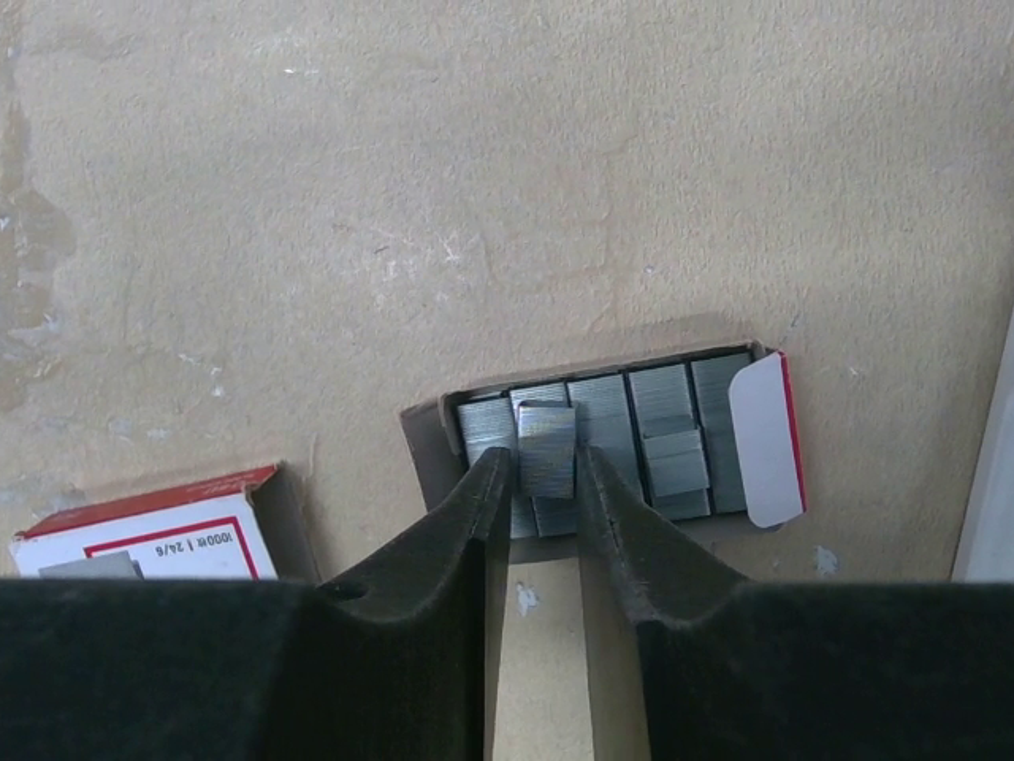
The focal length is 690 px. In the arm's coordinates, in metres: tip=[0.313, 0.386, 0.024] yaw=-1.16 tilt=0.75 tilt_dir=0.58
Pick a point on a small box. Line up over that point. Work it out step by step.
Small box: at (208, 530)
Where the gripper would land: (543, 461)
Offset right in the picture ≈ -0.077 m
Offset up in the picture ≈ -0.018 m
Picture right, in the arm's axes = (cos(yaw), sin(yaw)) = (cos(-1.16), sin(-1.16)) = (0.399, -0.917)
Picture up, in the arm's axes = (-sin(yaw), cos(yaw)) = (0.917, 0.399)
Move = offset right × picture right + offset up × picture up = -0.077 × (0.399, -0.917) + (-0.018) × (0.917, 0.399) = (-0.047, 0.063) m
New position = tip + move = (0.313, 0.386) + (-0.047, 0.063) = (0.266, 0.449) m
Distance to move = √((-0.047)² + 0.063²) = 0.079 m
Already lined up (within 0.02 m)? 0.079 ≥ 0.02, so no
